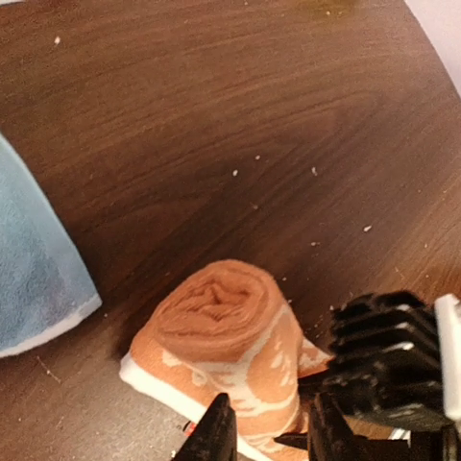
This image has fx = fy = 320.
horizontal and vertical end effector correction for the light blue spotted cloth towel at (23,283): 0.124 m to the left, 0.014 m up
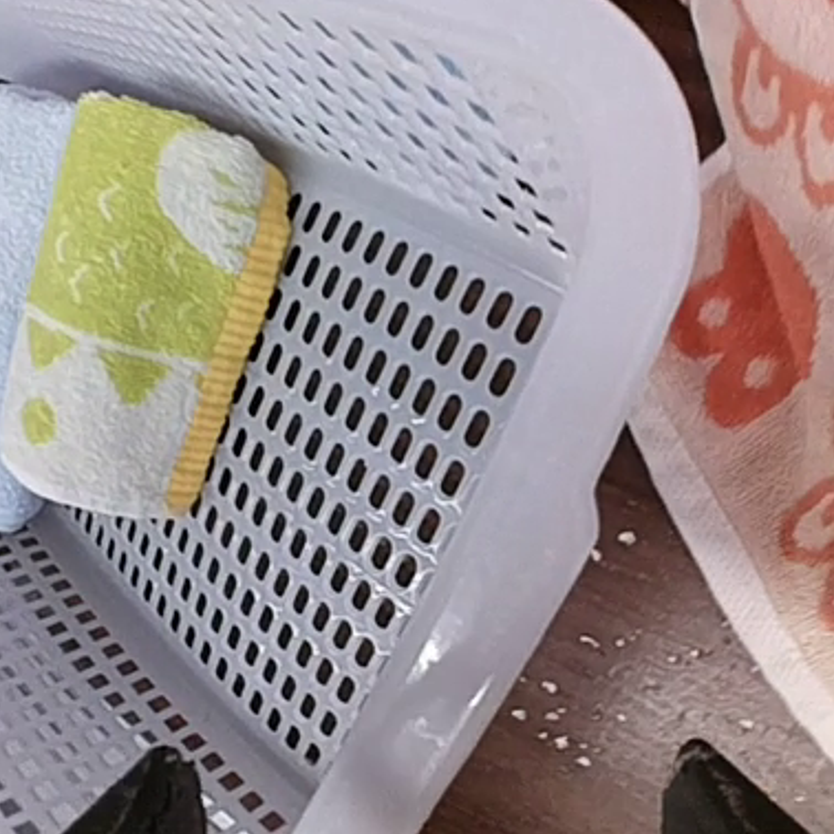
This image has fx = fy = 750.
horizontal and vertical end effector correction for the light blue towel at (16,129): 0.157 m to the left, 0.079 m up
